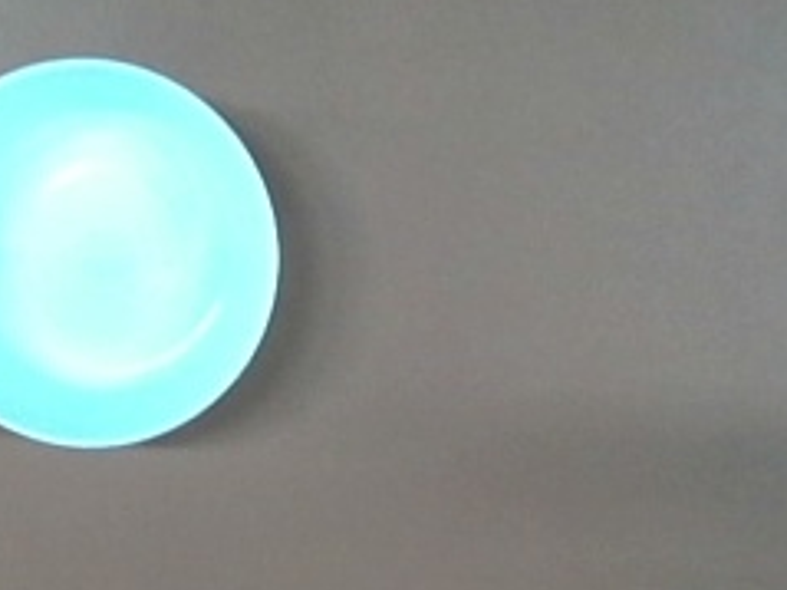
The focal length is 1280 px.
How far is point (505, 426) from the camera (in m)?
0.449
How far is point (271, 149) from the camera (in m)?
0.434
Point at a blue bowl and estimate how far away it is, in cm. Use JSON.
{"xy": [83, 219], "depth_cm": 43.4}
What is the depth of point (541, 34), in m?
0.424
